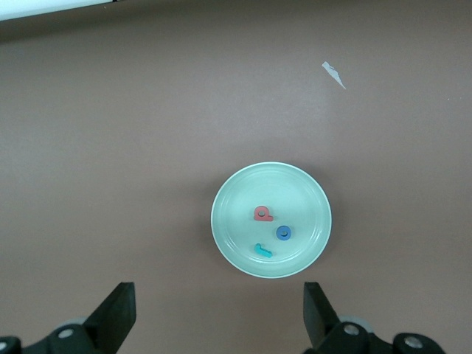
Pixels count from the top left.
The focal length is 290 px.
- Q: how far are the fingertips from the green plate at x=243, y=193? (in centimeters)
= 32.5
